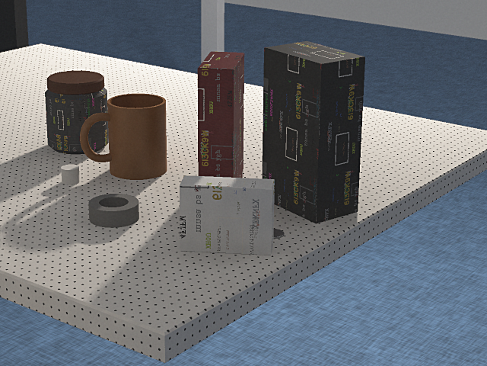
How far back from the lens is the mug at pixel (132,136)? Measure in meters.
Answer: 1.26 m or so.
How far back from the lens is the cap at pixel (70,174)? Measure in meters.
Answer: 1.25 m or so.
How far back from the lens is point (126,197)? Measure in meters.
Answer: 1.16 m or so.
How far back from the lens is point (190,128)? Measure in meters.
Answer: 1.48 m or so.
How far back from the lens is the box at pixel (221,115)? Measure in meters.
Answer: 1.18 m or so.
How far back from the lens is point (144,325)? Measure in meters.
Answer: 0.92 m or so.
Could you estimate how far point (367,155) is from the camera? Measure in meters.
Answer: I'd estimate 1.37 m.
